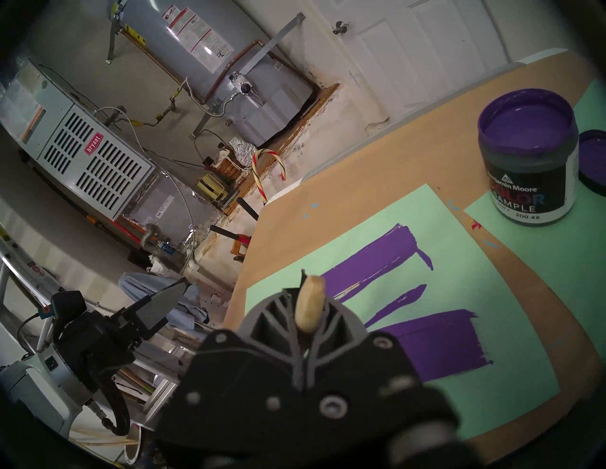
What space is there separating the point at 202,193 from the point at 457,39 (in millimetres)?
1573

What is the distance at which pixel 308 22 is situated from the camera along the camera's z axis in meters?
1.169

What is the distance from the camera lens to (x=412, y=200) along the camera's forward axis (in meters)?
0.243

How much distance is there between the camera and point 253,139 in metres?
1.580

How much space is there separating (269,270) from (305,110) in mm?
1447

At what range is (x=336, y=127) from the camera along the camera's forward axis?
1502 millimetres

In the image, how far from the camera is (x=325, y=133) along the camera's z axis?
1.474 m

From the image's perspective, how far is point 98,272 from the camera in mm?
1061

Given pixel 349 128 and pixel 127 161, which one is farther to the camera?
pixel 349 128

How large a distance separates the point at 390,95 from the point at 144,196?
5.166ft

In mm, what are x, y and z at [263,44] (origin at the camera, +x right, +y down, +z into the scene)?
(-218, -1070, 1219)

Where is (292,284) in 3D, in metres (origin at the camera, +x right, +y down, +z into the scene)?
(-0.010, 0.070, 0.287)

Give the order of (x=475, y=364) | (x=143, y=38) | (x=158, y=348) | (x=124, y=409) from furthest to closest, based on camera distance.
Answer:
(x=143, y=38)
(x=158, y=348)
(x=124, y=409)
(x=475, y=364)

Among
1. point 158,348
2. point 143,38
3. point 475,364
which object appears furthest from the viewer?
point 143,38

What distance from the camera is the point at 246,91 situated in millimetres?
1258

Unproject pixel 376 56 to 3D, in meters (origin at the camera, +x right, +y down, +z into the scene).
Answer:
(0.414, -0.944, 1.148)

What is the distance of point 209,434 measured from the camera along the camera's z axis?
0.042 metres

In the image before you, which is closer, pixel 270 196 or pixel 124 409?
pixel 124 409

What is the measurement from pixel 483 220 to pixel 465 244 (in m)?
0.027

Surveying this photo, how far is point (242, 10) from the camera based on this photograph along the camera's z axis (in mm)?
1281

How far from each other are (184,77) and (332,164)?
1436 mm

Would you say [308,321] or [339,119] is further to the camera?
[339,119]

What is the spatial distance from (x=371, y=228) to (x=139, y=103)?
1.995 m
